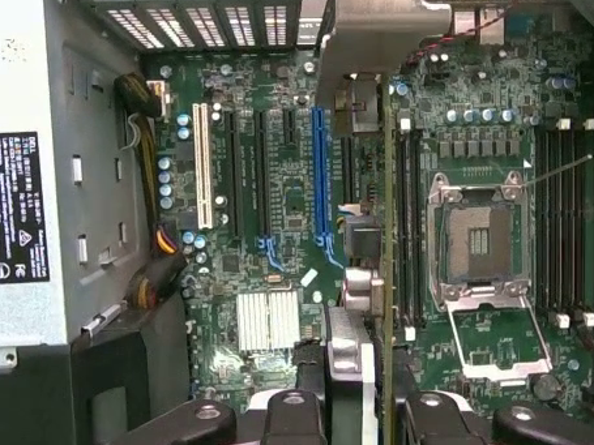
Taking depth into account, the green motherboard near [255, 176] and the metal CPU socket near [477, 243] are 0.17 m apart.
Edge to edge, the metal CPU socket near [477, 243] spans 0.05 m.
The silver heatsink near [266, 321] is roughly 0.04 m across.
